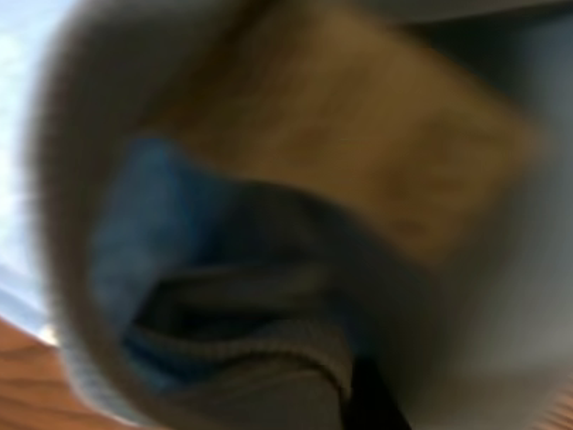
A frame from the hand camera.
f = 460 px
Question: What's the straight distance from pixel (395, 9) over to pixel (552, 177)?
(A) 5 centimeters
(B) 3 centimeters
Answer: A

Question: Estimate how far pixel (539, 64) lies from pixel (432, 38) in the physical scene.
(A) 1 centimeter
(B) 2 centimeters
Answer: B

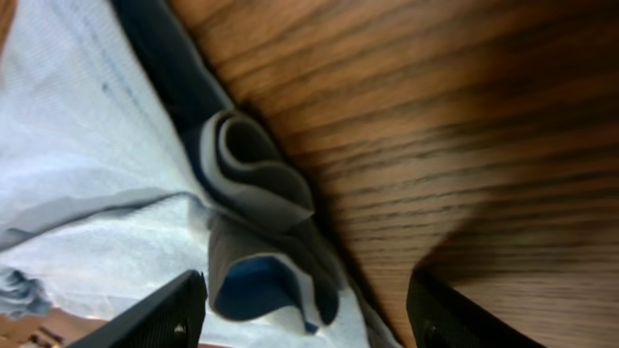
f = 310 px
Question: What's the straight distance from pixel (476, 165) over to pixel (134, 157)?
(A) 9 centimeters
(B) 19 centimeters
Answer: A

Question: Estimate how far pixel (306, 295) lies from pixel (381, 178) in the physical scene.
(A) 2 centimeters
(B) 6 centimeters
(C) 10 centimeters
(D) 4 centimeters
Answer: D

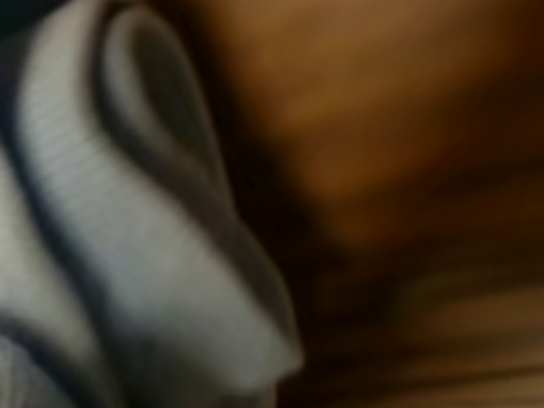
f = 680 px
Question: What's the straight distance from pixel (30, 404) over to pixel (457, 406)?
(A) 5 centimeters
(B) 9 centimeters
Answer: A

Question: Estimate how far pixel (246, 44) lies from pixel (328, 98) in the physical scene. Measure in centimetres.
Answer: 1 centimeter.

